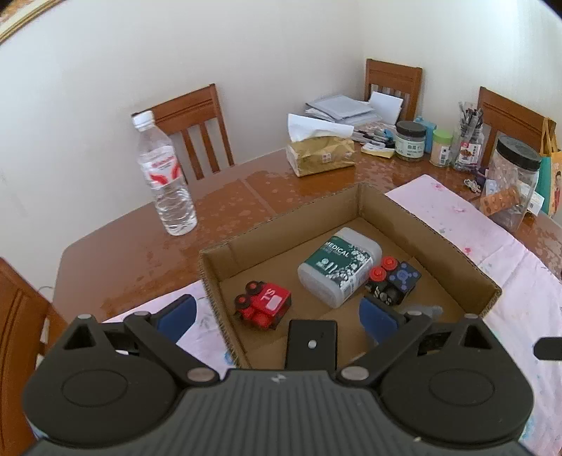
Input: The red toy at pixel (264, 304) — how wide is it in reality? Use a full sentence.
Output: Measured across, the red toy at pixel (264, 304) comes to 5.1 cm.
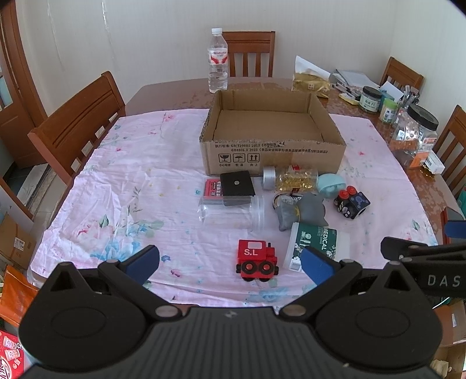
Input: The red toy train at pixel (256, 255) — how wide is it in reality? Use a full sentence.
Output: Measured across, the red toy train at pixel (256, 255) comes to 5.0 cm.
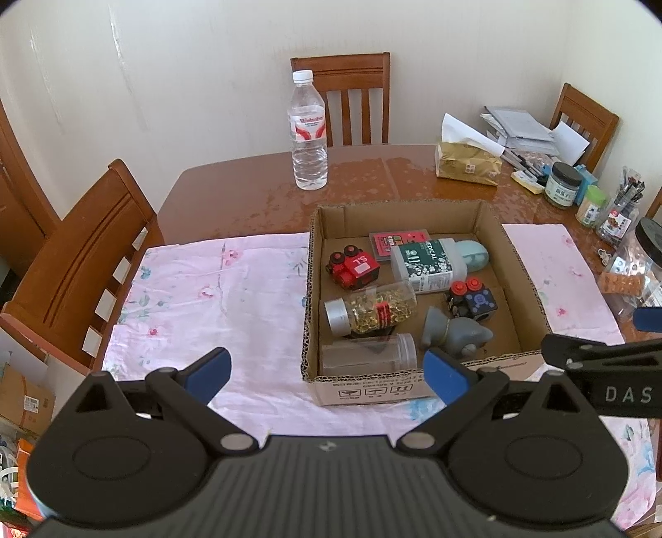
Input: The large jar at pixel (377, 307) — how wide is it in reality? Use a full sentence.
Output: Measured across, the large jar at pixel (377, 307) comes to 4.2 cm.
